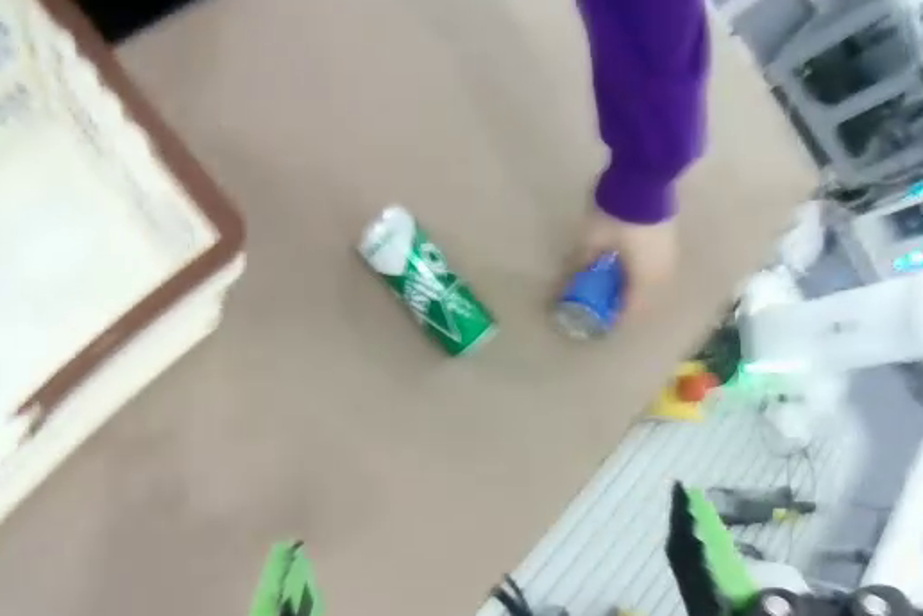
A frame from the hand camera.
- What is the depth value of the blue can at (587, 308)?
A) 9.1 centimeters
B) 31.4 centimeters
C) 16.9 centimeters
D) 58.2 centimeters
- D) 58.2 centimeters
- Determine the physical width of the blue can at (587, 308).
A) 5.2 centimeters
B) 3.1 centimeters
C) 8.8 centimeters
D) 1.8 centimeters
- A) 5.2 centimeters
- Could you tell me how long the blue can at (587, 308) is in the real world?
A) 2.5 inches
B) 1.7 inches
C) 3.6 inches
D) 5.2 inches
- C) 3.6 inches
